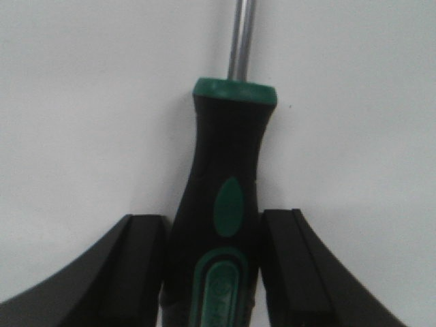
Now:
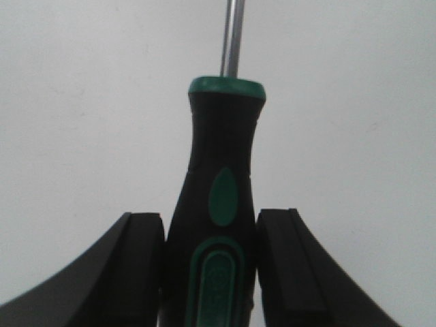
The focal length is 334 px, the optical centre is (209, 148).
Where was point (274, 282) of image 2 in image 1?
on the gripper
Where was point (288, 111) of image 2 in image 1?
[429, 40]
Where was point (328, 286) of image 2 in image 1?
on the gripper
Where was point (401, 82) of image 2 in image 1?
out of view
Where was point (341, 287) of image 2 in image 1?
on the gripper
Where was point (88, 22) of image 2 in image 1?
out of view
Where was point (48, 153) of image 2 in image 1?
out of view
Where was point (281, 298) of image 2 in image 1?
on the gripper
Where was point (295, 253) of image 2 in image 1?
on the gripper
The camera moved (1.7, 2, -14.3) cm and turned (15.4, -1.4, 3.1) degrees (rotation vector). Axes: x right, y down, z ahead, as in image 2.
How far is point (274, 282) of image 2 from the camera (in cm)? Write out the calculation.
Same point in image 1: it moves with the camera, so can't triangulate
Depth by eye: about 8.4 cm
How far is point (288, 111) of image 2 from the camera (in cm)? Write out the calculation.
Same point in image 1: (429, 40)
Lens distortion: small
Without the rotation = (429, 40) rotated by (-15.4, 1.4, -3.1) degrees = (425, 121)
Disparity in x = 425 - 288 = 137 px
Pixels from centre = 425 - 209 = 216 px
Depth = (focal length * move right - pixels from centre * move ahead) / disparity = (334 * 1.7 - 216 * (-14.3)) / 137 = (567.8 - (-3088.8)) / 137 = 3656.6 / 137 = 26.7 cm
